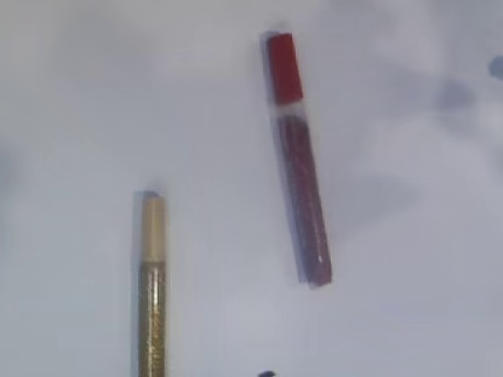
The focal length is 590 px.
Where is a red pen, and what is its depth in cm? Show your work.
Position in the image: (296, 170)
Endpoints: (278, 34), (318, 285)
Span in the image = √((318 - 278)² + (285 - 34)²) = 254 px
Real span ≈ 12.7 cm
Distance from the camera = focal length · real span / span in the image = 590 · 12.7 / 254 = 29.5 cm
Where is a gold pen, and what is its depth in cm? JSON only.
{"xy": [152, 313], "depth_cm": 30.1}
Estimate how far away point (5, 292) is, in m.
0.298
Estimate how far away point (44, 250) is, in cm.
29.7
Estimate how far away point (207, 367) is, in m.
0.323
